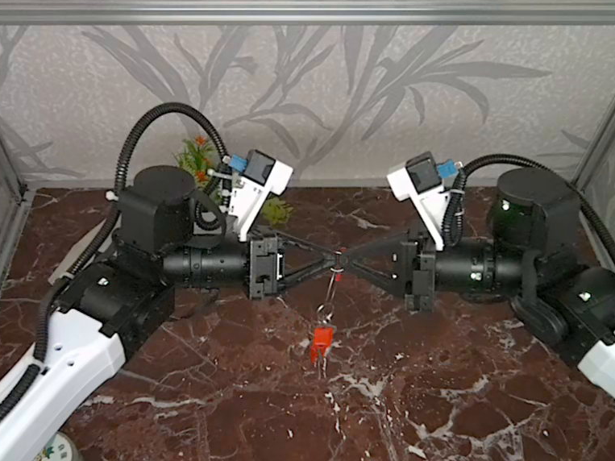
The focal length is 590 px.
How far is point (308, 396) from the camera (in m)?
0.94
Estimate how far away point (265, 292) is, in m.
0.60
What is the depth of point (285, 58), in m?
1.07
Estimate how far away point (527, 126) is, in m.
1.19
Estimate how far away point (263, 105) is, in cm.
114.3
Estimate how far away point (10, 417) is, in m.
0.45
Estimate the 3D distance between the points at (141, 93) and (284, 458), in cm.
69.8
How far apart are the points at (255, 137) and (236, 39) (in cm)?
22.0
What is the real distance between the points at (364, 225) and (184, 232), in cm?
67.3
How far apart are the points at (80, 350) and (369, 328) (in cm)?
63.0
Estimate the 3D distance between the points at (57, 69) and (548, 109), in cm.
93.2
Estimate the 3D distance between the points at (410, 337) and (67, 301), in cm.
65.4
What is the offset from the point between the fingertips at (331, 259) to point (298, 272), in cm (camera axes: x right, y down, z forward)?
-3.6, 1.3, -1.4
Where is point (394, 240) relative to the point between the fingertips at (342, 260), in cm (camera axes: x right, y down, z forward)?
5.0, -2.2, -3.5
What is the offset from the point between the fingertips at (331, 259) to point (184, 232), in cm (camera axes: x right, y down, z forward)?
-14.8, -2.9, -7.7
